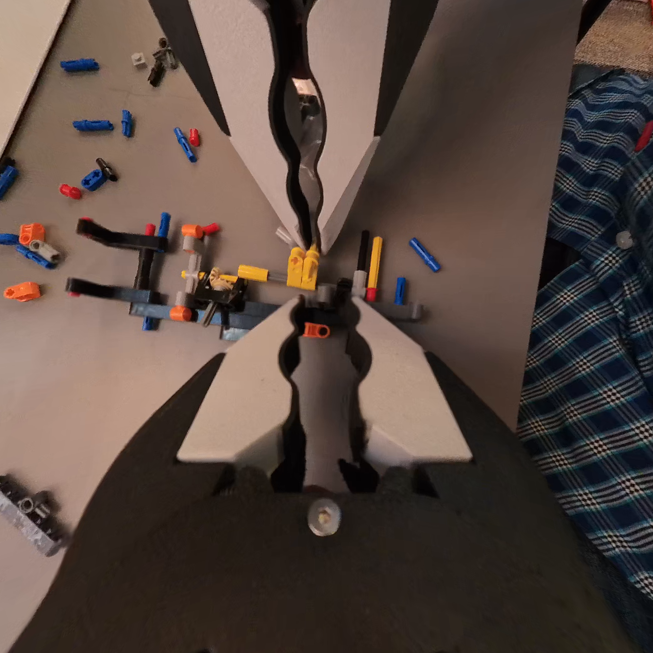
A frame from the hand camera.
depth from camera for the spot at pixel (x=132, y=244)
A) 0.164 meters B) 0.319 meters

A) 0.164 meters

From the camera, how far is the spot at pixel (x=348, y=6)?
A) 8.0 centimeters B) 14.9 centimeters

A) 8.0 centimeters

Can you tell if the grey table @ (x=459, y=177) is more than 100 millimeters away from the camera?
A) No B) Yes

B) Yes

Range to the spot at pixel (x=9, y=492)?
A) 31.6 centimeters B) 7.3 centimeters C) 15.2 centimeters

C) 15.2 centimeters

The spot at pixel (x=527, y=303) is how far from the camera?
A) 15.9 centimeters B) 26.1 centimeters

A) 15.9 centimeters

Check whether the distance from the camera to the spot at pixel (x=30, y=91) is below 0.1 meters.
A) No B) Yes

A) No

